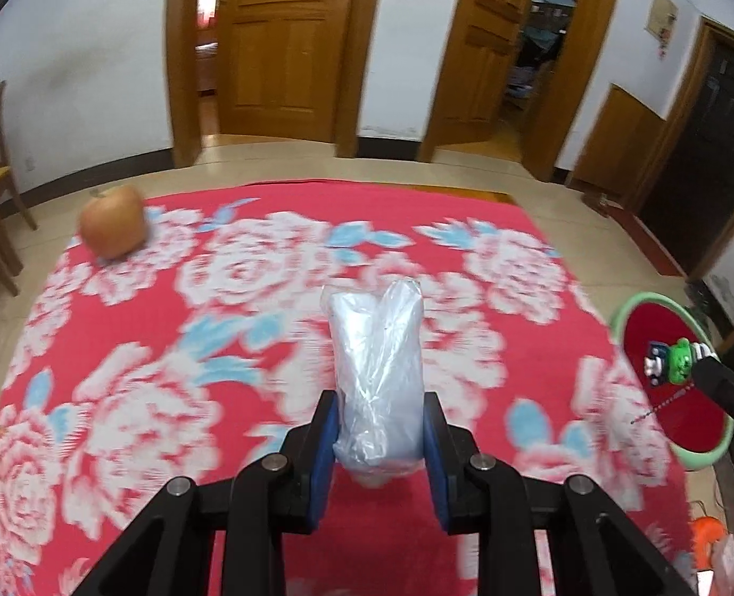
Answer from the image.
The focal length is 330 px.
Operator: hey which is further back, the spot at (435, 234) or the spot at (623, 294)
Robot: The spot at (623, 294).
Operator: hey which is further back, the spot at (638, 286) or the spot at (597, 455)
Robot: The spot at (638, 286).
Operator: hey which is further back, the spot at (148, 133) or the spot at (288, 207)
Robot: The spot at (148, 133).
Operator: Is the spot at (354, 225) out past 0.14 m from the camera?
Robot: Yep.
Operator: Length of the straight line joining the spot at (435, 234) and the spot at (354, 225)? A rough figure will do.
Robot: 0.08 m.
Operator: Tell me the distance between the spot at (638, 286) and the spot at (597, 455). A rough figure will do.
Robot: 1.71 m.
